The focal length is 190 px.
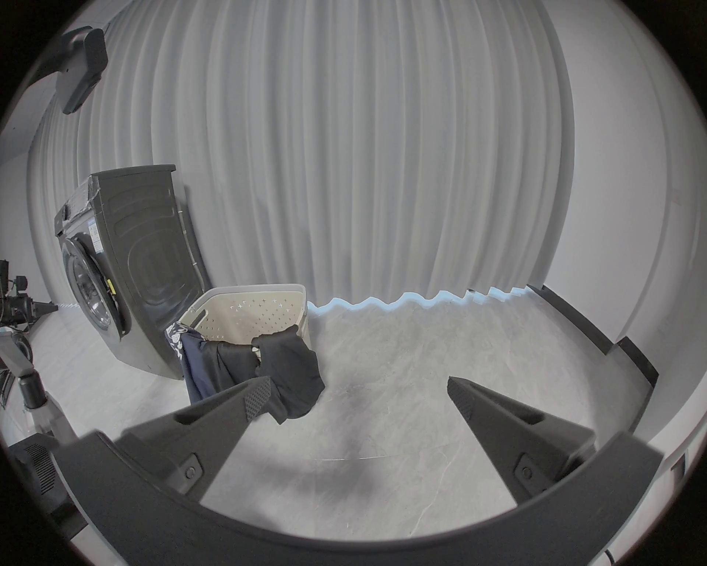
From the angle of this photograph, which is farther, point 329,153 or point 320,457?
point 329,153

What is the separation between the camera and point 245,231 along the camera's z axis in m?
0.88

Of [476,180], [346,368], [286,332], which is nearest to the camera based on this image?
[286,332]

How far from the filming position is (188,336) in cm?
38.8

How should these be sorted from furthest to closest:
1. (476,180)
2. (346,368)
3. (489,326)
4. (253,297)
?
(489,326), (476,180), (346,368), (253,297)

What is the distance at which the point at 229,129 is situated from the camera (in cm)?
62.4

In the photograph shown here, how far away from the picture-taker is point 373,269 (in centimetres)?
101.9

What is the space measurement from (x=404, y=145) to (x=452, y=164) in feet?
0.79

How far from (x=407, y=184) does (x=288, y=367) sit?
2.737 feet

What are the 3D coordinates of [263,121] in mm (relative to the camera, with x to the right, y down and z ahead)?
(-372, -663, 598)

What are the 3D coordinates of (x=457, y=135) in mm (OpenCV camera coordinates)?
(468, -666, 665)

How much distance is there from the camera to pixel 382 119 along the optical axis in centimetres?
65.4

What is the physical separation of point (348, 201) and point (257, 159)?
1.545ft

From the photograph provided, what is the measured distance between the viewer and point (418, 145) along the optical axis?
0.71 meters

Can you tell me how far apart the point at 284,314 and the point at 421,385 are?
22.46 inches

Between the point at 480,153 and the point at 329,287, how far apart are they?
1.06 metres

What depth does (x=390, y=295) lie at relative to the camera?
1.05m

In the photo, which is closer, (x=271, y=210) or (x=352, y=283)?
(x=271, y=210)

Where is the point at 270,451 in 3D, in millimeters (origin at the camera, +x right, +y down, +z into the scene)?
(-252, 510, 434)

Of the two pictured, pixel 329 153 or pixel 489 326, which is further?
pixel 489 326

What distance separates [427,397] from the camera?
23.68 inches

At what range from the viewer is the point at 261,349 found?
0.39 meters

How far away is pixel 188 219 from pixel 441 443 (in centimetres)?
139.0
